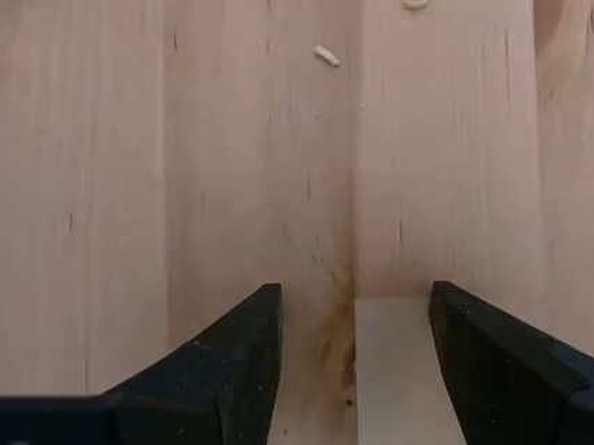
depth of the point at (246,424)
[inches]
Roughly 3 inches from the viewpoint.
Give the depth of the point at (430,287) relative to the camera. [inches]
Looks like 4 inches.
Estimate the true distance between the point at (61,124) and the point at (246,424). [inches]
Looks like 3 inches.
